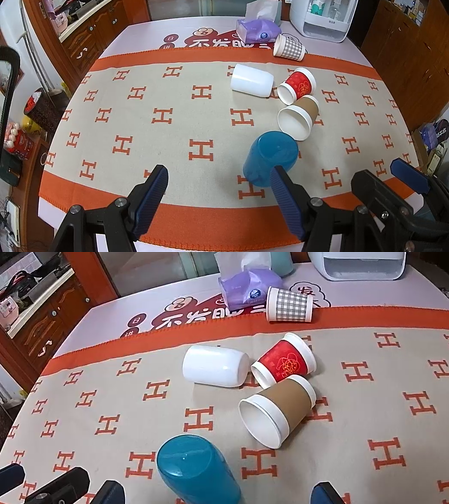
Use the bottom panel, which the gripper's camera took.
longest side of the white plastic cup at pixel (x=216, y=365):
4.2 inches.
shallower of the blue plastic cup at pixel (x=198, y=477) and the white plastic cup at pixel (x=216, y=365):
The blue plastic cup.
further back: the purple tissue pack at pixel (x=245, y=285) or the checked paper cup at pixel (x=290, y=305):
The purple tissue pack.
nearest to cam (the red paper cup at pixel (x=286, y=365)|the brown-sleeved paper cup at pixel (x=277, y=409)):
The brown-sleeved paper cup.
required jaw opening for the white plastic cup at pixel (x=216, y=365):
2.6 inches.
